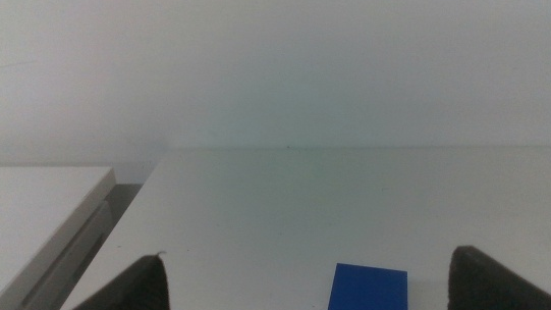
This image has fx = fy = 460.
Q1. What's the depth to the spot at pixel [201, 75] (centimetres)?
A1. Roughly 60.7 centimeters.

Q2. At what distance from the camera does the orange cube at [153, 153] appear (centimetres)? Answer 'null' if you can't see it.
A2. null

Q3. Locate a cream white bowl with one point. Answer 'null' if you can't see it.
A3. null

